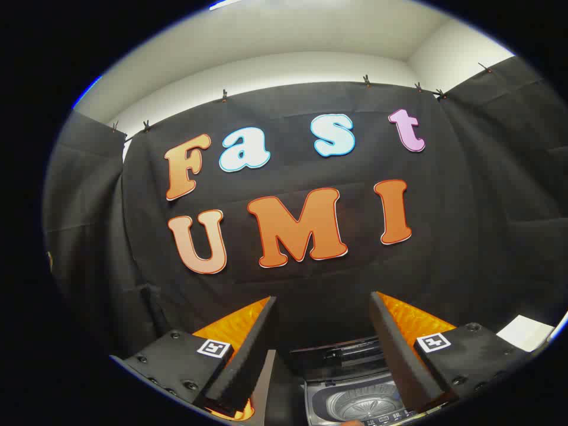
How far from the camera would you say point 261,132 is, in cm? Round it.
83 cm from the camera.
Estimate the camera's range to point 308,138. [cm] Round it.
About 81 cm from the camera.
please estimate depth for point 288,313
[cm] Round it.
Around 74 cm.
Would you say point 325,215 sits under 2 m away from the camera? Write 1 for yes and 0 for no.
1
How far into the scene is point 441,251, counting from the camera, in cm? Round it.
Depth: 71 cm.
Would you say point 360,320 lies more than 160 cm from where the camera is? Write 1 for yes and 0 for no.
0
